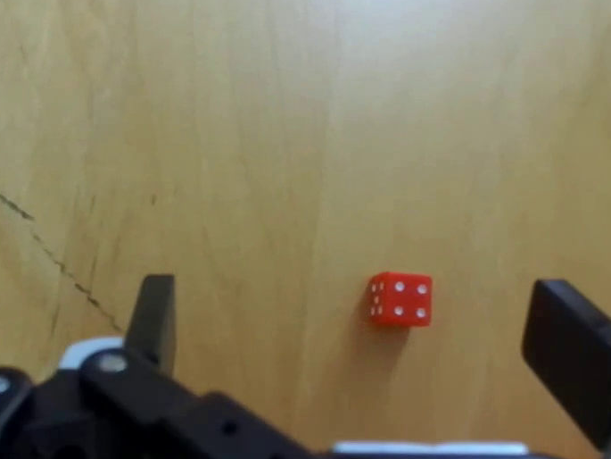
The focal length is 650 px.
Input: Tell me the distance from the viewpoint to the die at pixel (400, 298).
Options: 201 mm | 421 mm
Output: 201 mm
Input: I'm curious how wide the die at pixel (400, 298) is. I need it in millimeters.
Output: 19 mm
